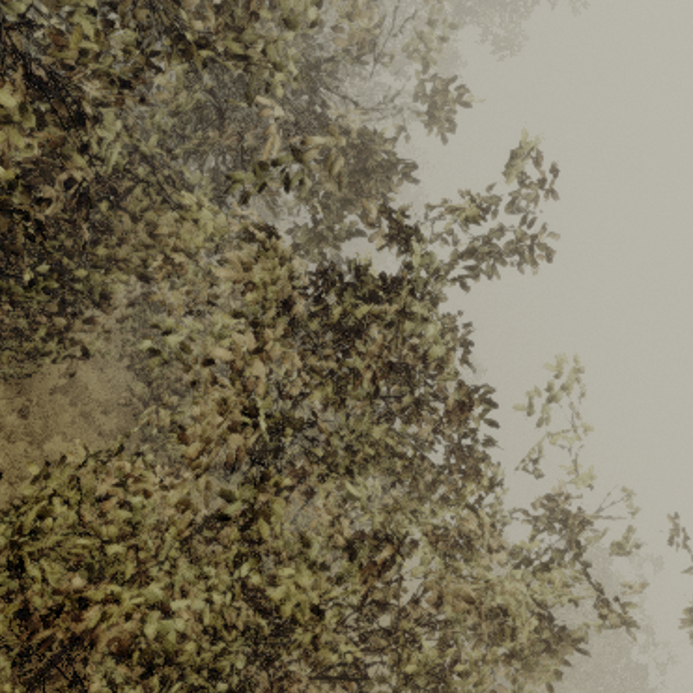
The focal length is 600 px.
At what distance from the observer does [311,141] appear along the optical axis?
3162 millimetres

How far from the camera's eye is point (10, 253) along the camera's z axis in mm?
4159

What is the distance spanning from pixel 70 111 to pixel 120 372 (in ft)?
25.7

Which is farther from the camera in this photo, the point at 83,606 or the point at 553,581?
the point at 553,581

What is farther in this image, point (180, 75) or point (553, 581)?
point (180, 75)

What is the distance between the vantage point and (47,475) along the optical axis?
3802mm

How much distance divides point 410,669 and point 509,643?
3.46ft

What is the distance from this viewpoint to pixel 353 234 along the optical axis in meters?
6.69

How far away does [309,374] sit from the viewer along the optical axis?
3.68 meters

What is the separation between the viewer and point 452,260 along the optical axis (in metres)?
4.48

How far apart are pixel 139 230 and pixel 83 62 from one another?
251 centimetres

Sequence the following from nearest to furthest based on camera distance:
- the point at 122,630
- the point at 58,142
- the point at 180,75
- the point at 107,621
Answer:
the point at 107,621 < the point at 122,630 < the point at 58,142 < the point at 180,75

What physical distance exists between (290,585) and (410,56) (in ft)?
20.5

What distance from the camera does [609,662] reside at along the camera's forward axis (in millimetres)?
17027

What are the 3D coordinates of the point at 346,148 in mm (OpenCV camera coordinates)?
(17, -1842, 5915)

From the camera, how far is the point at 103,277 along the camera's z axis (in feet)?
19.1

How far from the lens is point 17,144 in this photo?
10.4ft

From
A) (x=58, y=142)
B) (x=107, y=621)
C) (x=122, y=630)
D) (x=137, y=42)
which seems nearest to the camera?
(x=107, y=621)

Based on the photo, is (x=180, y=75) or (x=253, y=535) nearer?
(x=253, y=535)

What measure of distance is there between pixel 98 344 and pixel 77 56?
4.31 m

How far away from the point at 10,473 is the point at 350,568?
5.80 meters

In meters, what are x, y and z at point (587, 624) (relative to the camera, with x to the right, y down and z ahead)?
(2.13, 2.46, 4.94)

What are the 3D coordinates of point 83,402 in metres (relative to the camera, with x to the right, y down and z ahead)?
(-4.28, 0.97, 9.95)
